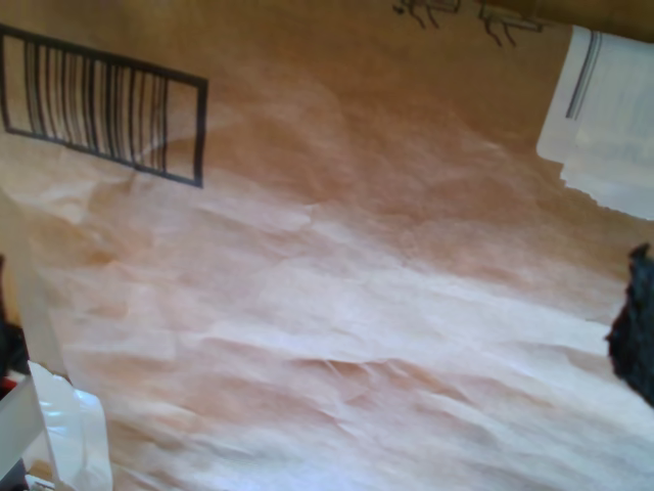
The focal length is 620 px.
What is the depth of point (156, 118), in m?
0.208
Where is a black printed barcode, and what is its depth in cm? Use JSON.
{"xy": [103, 102], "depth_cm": 21.2}
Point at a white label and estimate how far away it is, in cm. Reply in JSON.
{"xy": [608, 123], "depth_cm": 17.0}
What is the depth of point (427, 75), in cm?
17.8
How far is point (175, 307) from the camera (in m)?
0.279
